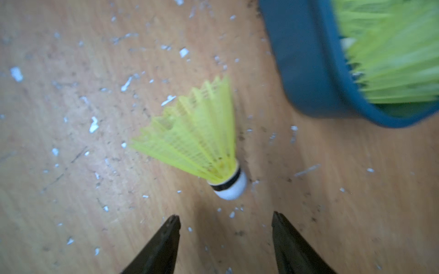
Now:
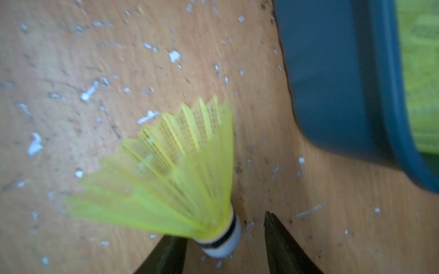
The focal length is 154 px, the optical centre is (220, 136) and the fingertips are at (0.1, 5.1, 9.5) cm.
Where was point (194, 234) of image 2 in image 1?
[207, 177]
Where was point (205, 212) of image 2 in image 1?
[217, 163]
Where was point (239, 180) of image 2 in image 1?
[242, 146]
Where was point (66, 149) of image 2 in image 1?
[114, 127]
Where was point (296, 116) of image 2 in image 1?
[286, 91]
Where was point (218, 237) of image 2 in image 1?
[228, 180]
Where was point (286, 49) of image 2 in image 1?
[271, 36]
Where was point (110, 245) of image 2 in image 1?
[149, 198]
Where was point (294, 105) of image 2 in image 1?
[283, 82]
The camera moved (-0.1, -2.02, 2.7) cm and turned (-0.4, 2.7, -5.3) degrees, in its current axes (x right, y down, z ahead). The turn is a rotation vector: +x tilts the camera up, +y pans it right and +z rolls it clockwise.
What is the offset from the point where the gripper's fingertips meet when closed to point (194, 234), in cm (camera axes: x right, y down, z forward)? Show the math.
In image 1: (207, 177)
Lens distortion: small
With the camera's turn undone = (207, 177) rotated by (0.4, -2.7, 5.3) degrees = (196, 174)
Disparity in y = 174 - 234 = -60 px
Pixels from centre = 174 - 136 = 38 px
Depth = (focal length × move down - pixels from centre × move ahead) / disparity = (154 × (-2.02) - 38 × 2.7) / (-60) = (-311.08 - 102.6) / (-60) = -413.68 / (-60) = 6.9 cm
Right of the camera ≈ -1.2 cm
Down from the camera ≈ 4.1 cm
From the fingertips = (right, down, depth) - fingertips = (-1.2, 4.1, 6.9) - (0.1, 5.1, 9.5) = (-1.3, -1.0, -2.6) cm
Would the fingertips close on that exact spot? no
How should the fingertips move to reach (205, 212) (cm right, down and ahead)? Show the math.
In image 1: (217, 163)
Lens distortion: small
With the camera's turn undone = (217, 163) rotated by (0.4, -2.7, 5.3) degrees = (207, 161)
Disparity in y = 161 - 212 = -51 px
Pixels from centre = 161 - 136 = 25 px
Depth = (focal length × move down - pixels from centre × move ahead) / disparity = (154 × (-2.02) - 25 × 2.7) / (-51) = (-311.08 - 67.5) / (-51) = -378.58 / (-51) = 7.4 cm
Right of the camera ≈ -0.7 cm
Down from the camera ≈ 3.4 cm
From the fingertips = (right, down, depth) - fingertips = (-0.7, 3.4, 7.4) - (0.1, 5.1, 9.5) = (-0.8, -1.7, -2.1) cm
Would the fingertips close on that exact spot? no
